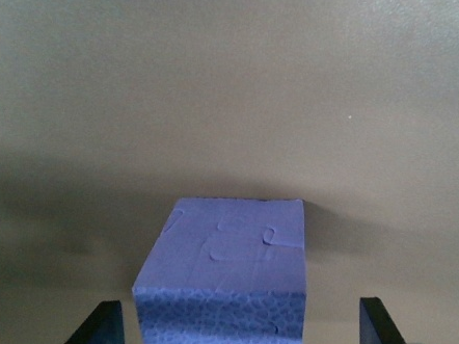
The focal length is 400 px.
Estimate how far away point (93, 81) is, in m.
0.169
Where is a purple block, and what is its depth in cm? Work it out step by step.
Position in the image: (219, 290)
Opposite edges: (136, 301), (304, 301)
Apparent span = 304 − 136 = 168 px
True span ≈ 5.6 cm
Depth = focal length × true span / apparent span = 400 × 5.6 / 168 = 13.3 cm
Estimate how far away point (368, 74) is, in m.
0.163
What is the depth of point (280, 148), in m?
0.178
